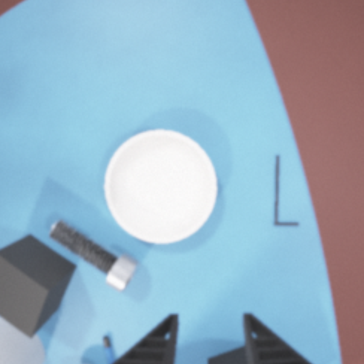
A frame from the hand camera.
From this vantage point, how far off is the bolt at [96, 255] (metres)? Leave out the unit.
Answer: 0.237
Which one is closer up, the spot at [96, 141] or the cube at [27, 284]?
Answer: cube at [27, 284]
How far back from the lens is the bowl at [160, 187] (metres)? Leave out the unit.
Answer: 0.244
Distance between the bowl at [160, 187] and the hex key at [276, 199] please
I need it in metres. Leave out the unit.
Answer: 0.092
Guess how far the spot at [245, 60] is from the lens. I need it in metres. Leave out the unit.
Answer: 0.231
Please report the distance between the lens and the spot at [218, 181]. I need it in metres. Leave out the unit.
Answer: 0.242
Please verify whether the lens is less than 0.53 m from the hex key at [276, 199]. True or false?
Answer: true
